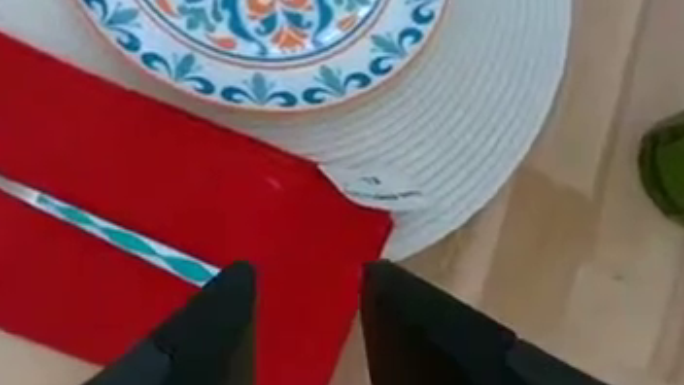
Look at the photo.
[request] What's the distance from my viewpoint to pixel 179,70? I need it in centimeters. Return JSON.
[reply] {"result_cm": 27.9}
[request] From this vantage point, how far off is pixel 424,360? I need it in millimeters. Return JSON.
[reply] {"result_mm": 80}
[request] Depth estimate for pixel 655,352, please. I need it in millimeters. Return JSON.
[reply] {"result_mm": 352}
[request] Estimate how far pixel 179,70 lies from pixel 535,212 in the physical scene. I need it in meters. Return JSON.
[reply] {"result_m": 0.197}
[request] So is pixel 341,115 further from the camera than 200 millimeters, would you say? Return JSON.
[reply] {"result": true}
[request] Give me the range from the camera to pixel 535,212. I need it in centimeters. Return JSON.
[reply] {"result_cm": 34.5}
